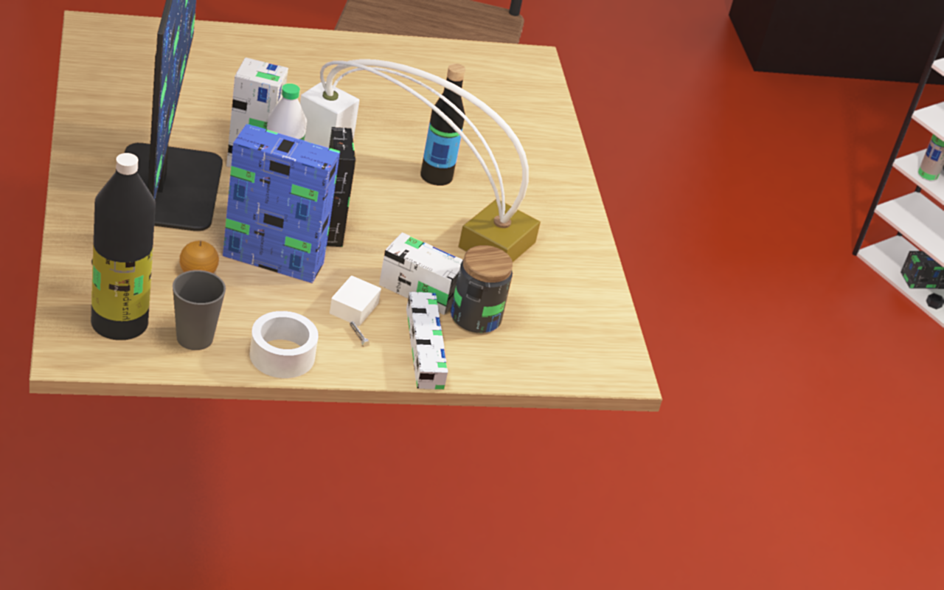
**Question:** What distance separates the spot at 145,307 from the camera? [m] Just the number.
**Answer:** 2.62

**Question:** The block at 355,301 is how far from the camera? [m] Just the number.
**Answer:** 2.74

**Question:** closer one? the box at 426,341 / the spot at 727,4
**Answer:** box at 426,341

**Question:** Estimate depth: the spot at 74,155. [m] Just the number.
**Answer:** 2.96

